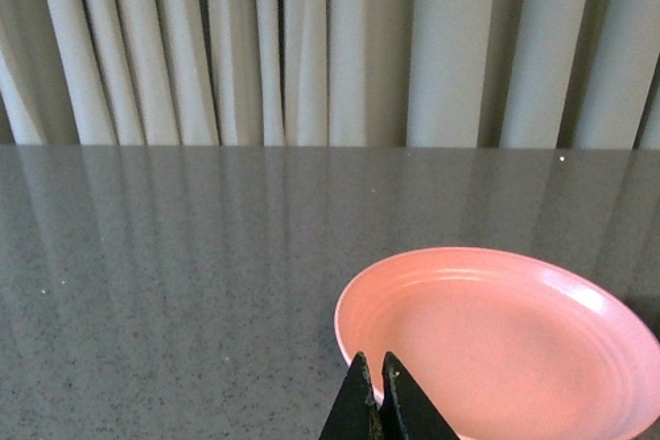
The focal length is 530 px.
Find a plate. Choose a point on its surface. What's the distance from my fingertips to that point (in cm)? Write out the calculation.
Where the fingertips would meet: at (362, 360), depth ≈ 10.2 cm
Plate: at (537, 366), depth ≈ 33.2 cm
Forward = object depth − fingertip depth = 33.2 − 10.2 = 23.0 cm
Right of the fingertips ≈ 13.1 cm
Down from the fingertips ≈ 5.3 cm
Distance = √(forward² + right² + down²) = √(23.0² + 13.1² + 5.3²) = 27.0 cm
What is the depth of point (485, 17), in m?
0.635
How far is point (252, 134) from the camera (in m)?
0.716
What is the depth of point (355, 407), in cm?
8.0
